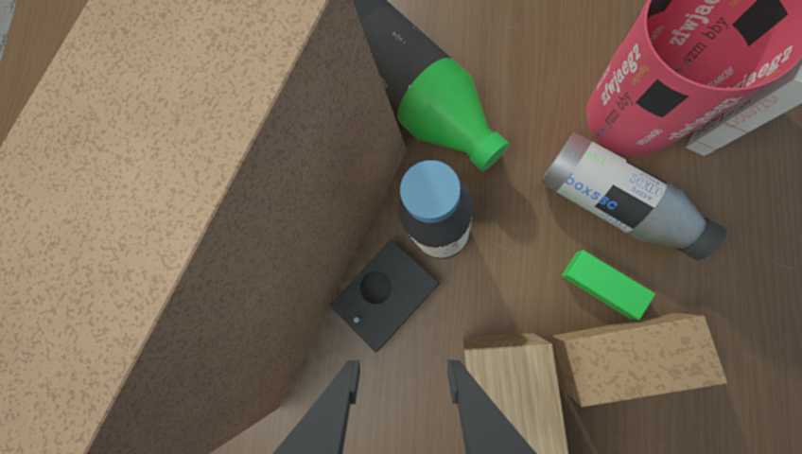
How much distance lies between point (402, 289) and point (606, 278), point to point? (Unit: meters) approx. 0.16 metres
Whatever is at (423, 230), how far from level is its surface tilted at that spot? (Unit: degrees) approx. 71°
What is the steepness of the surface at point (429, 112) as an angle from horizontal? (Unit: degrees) approx. 43°
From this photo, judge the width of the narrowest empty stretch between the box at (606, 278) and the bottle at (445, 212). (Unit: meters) approx. 0.08 metres
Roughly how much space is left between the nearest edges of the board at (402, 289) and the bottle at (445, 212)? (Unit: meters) approx. 0.01 metres
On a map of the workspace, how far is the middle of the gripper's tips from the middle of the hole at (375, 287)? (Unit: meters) approx. 0.06 metres
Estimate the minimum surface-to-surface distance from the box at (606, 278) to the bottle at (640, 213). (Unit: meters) approx. 0.03 metres
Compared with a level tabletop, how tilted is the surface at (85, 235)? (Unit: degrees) approx. 0°
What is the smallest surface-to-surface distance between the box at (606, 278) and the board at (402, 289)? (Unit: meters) approx. 0.10 metres
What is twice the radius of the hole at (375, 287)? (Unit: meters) approx. 0.03 metres
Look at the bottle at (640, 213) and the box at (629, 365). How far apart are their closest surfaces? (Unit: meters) approx. 0.04 metres
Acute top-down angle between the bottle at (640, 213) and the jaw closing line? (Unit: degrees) approx. 35°
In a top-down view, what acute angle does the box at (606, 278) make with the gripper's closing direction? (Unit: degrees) approx. 35°
